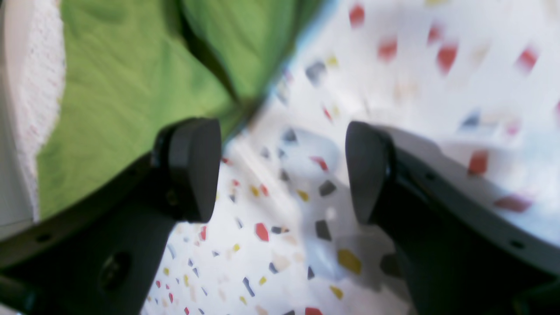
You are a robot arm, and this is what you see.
[INFO] nearer to lens (the surface at (x=38, y=55) / the surface at (x=390, y=125)): surface at (x=390, y=125)
[INFO] the surface at (x=505, y=193) observed depth (millimeters): 95
[INFO] range delta the surface at (x=48, y=110) minus the surface at (x=321, y=206) (millimeters): 277
